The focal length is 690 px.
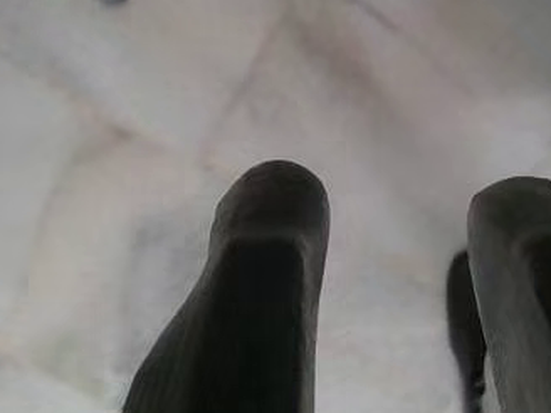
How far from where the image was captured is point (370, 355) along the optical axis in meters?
0.620

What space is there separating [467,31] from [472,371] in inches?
12.21

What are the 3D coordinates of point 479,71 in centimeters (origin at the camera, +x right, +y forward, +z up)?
(18.4, 58.7, 12.2)

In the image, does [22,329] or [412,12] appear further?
[22,329]

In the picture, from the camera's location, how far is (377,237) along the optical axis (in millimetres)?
613

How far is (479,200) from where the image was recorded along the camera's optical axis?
10.3 cm

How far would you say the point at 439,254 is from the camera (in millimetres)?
605

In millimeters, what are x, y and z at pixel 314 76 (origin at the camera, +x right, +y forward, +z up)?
(37, 613, 120)

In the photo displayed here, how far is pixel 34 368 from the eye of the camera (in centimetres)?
67.9

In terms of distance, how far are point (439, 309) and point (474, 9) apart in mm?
275

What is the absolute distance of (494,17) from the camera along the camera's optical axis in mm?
582

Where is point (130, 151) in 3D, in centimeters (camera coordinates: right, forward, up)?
(-13.5, 64.8, 5.2)

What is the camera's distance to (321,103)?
614 millimetres

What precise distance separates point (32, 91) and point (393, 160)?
0.347 meters

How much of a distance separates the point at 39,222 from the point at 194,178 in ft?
0.512

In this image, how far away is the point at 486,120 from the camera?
59.0 cm

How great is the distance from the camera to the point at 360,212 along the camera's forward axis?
61.4 centimetres

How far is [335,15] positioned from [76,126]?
0.265m

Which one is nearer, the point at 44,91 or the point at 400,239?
the point at 400,239

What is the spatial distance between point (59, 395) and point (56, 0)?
374 mm
